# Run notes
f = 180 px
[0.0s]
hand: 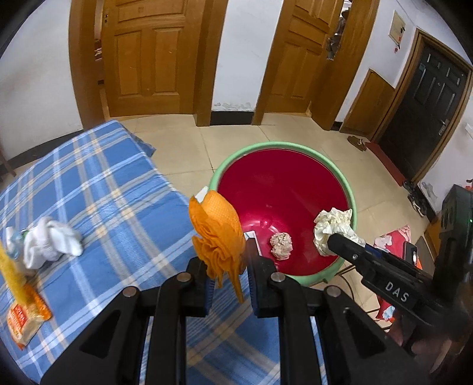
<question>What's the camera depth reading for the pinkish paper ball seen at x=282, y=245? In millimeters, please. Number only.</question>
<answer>430</answer>
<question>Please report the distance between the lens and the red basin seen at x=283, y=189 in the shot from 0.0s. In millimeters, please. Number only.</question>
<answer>399</answer>
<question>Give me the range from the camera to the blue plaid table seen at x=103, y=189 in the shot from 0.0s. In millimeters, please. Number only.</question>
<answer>187</answer>
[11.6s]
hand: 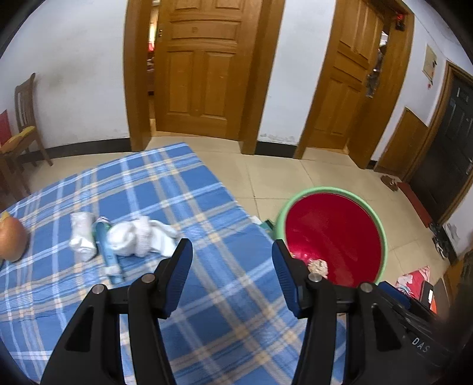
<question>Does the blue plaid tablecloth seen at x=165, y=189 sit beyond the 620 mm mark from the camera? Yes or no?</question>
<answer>no</answer>
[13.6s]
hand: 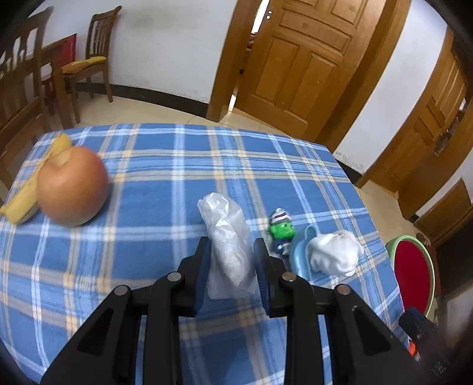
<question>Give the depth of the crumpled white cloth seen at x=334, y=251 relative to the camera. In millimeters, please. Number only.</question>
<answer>130</answer>
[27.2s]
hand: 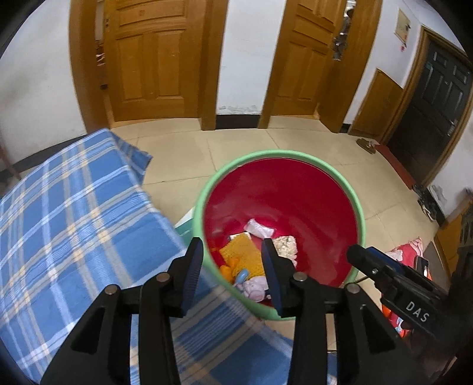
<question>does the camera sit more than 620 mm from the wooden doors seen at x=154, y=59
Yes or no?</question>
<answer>yes</answer>
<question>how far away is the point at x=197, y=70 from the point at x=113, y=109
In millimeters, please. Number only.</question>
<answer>795</answer>
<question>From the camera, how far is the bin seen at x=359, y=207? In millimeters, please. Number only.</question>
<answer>224</answer>
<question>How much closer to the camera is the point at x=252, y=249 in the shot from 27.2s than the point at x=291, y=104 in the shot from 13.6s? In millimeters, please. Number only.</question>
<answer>897</answer>
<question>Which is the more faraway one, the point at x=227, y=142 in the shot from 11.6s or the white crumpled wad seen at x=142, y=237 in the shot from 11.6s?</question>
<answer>point at x=227, y=142 in the shot from 11.6s</answer>
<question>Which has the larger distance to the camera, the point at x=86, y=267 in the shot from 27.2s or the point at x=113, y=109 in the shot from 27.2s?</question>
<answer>point at x=113, y=109 in the shot from 27.2s</answer>
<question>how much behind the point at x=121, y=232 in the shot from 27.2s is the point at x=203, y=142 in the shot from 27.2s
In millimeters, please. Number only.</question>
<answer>1036</answer>
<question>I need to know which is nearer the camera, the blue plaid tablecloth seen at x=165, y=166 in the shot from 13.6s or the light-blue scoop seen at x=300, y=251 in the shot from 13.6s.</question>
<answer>light-blue scoop</answer>
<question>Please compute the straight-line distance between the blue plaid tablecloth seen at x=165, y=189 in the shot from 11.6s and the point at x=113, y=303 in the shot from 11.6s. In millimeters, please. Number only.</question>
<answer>230</answer>
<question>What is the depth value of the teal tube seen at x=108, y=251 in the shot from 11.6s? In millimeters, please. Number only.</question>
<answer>167</answer>
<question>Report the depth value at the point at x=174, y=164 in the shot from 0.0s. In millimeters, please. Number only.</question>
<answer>1007</answer>
